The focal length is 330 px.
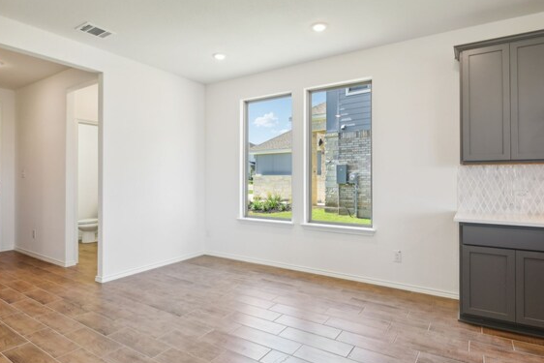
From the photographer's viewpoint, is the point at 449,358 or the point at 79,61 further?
the point at 79,61

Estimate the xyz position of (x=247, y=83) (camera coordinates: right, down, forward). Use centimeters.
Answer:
(-36, -143, 484)

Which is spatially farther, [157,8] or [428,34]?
[428,34]

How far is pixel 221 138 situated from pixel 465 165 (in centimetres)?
327

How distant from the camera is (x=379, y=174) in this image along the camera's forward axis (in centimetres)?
381

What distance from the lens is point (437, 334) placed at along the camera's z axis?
8.62ft

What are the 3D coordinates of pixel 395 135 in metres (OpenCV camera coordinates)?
(1.36, -0.51, 3.70)

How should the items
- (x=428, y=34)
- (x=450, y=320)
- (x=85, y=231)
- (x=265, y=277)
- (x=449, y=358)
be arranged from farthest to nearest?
(x=85, y=231), (x=265, y=277), (x=428, y=34), (x=450, y=320), (x=449, y=358)

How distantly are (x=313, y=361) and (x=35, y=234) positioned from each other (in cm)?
487

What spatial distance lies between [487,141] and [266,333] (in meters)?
2.48

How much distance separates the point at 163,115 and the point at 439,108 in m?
3.45

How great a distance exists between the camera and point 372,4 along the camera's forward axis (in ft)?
9.28

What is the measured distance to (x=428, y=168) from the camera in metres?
3.51

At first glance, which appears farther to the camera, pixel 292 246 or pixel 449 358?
pixel 292 246

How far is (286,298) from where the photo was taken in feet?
11.1

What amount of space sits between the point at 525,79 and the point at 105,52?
4241 millimetres

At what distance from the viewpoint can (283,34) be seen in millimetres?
3413

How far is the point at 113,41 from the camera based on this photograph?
3.56 metres

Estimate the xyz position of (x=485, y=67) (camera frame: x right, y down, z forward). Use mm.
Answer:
(1855, -995, 2922)

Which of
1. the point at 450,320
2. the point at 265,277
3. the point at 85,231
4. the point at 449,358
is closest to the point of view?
the point at 449,358

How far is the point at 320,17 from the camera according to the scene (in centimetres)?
306

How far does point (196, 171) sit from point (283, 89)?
1.85m

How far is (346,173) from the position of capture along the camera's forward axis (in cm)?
417
